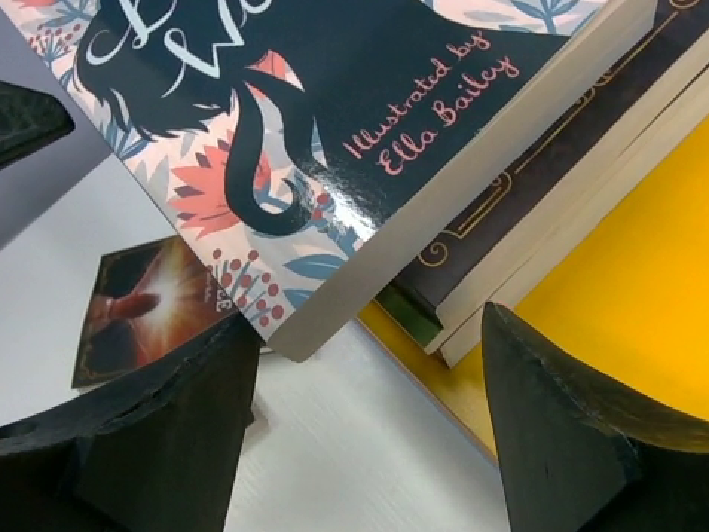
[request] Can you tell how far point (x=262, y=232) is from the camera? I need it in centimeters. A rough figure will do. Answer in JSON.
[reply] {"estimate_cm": 14}
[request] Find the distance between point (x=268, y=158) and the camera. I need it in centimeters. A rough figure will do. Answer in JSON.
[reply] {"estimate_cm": 14}
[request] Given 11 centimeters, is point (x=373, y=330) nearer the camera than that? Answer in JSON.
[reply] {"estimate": false}
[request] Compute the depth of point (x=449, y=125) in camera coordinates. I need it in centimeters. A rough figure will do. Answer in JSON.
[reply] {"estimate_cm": 13}
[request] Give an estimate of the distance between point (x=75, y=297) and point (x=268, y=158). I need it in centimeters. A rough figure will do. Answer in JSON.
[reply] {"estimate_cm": 52}
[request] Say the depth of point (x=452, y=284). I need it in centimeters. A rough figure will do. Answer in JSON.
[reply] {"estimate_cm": 14}
